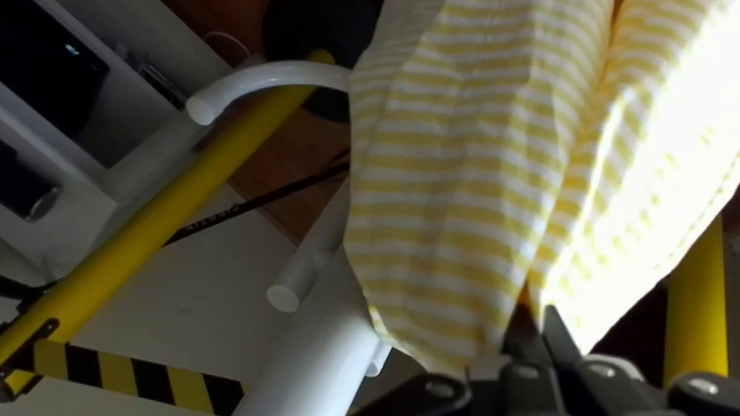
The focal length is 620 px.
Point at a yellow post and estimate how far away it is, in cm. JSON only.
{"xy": [695, 335], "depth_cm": 67.7}
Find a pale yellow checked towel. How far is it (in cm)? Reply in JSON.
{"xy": [564, 121], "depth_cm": 17.2}
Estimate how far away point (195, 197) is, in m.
1.066
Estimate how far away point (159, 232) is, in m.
0.991
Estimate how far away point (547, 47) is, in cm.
17.5
